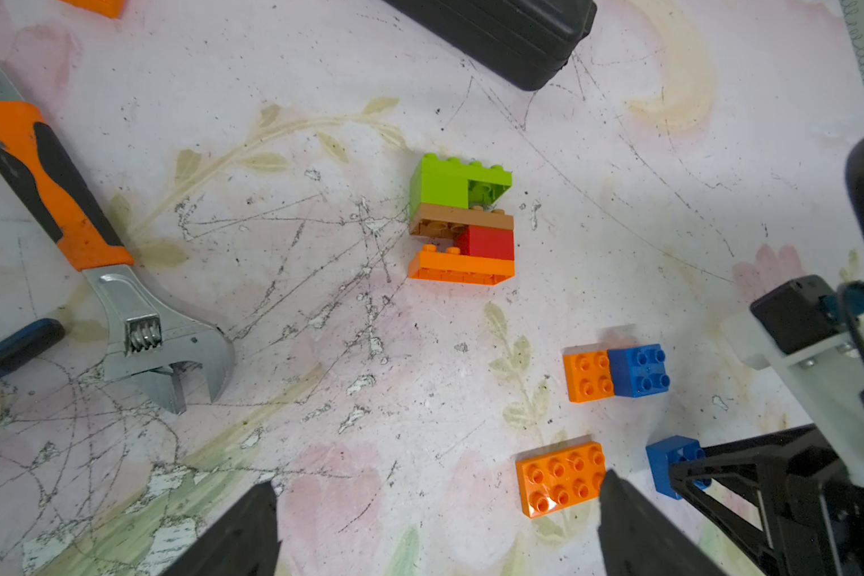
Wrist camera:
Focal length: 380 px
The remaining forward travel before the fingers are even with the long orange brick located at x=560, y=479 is 10.9 cm.
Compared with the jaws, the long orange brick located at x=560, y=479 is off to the right.
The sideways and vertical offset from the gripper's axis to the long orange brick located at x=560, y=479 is 8.0 cm to the right and 13.1 cm down.
